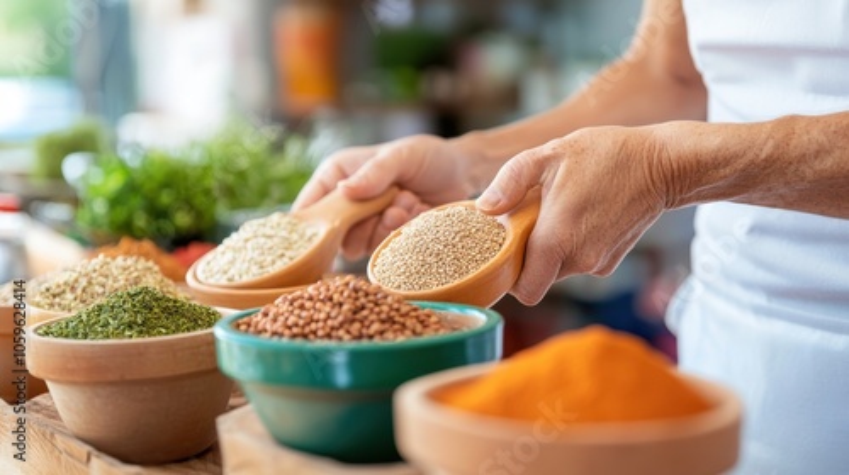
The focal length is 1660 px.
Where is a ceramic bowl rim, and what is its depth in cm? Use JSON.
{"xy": [359, 345], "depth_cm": 91.4}
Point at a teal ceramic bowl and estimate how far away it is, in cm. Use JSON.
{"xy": [343, 380], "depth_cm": 91.6}
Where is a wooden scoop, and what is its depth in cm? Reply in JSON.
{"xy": [320, 250], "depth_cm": 128.6}
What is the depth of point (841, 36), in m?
1.312
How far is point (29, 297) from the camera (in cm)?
119.3
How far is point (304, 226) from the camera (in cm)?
134.2
